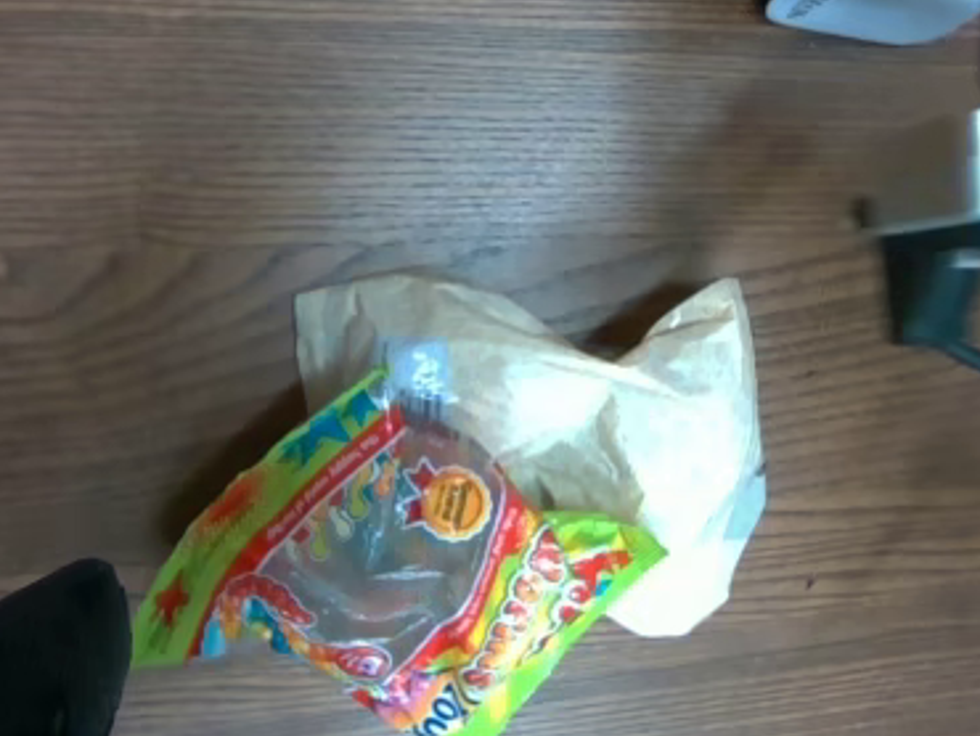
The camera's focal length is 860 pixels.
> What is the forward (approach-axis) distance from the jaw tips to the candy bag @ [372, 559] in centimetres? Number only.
15.4
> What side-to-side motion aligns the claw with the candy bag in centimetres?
6.7 to the left
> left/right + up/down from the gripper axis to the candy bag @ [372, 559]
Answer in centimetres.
6.7 to the left and 13.5 down
